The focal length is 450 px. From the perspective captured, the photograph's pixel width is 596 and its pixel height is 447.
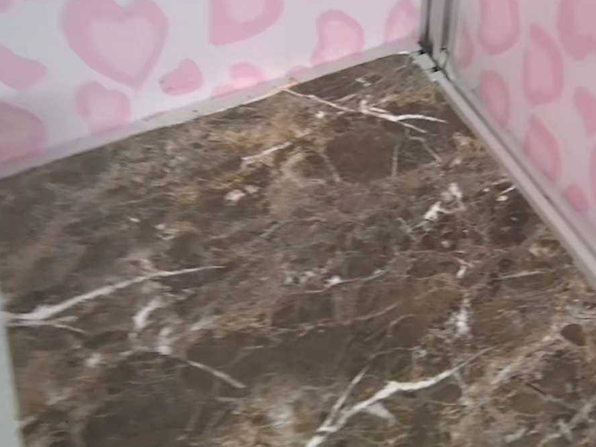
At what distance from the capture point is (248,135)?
42.6 cm

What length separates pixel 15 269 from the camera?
37.9 cm

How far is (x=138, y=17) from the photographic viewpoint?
0.427 metres

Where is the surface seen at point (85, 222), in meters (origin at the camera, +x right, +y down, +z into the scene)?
(-0.153, 0.003, 0.395)

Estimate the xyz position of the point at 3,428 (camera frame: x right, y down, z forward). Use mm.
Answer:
(-156, 108, 286)

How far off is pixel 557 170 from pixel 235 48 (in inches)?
12.54

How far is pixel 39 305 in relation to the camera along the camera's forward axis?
357mm

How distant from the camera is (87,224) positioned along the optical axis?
39.3cm

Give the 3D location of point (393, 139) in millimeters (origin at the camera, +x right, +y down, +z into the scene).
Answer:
(86, -68, 399)

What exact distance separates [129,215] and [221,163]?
7.8cm

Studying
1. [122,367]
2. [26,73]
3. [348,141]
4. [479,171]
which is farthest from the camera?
[26,73]

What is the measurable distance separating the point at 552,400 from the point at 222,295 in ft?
0.761

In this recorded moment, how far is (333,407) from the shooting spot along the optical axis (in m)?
0.273

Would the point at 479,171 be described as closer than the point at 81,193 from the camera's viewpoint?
Yes

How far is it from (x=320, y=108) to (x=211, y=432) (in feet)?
0.898

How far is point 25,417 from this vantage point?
31.0cm

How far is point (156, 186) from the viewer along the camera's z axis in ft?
1.331

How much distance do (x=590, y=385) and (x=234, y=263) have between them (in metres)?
0.259

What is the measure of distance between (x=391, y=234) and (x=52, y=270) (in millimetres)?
242

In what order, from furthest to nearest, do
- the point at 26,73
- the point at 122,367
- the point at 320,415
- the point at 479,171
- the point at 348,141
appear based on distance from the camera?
the point at 26,73 > the point at 348,141 > the point at 479,171 > the point at 122,367 > the point at 320,415

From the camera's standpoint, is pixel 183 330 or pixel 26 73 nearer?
pixel 183 330

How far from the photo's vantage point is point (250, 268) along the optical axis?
34.4 cm

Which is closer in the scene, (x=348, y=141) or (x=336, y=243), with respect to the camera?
(x=336, y=243)
